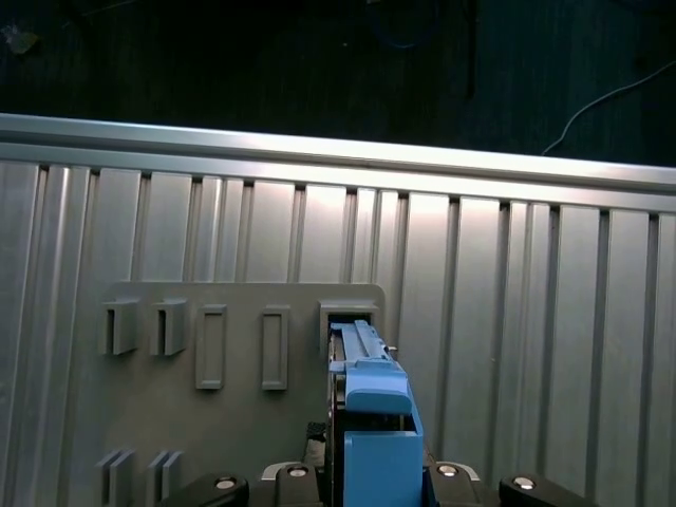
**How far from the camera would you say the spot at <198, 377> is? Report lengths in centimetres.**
approx. 29.5 centimetres

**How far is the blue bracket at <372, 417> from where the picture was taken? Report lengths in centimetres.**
approx. 11.4 centimetres

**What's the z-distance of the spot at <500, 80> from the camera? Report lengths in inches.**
approx. 44.7 inches

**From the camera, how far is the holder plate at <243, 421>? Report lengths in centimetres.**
approx. 30.3 centimetres

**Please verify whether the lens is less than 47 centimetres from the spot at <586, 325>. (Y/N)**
Y

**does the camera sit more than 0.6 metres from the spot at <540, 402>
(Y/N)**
N

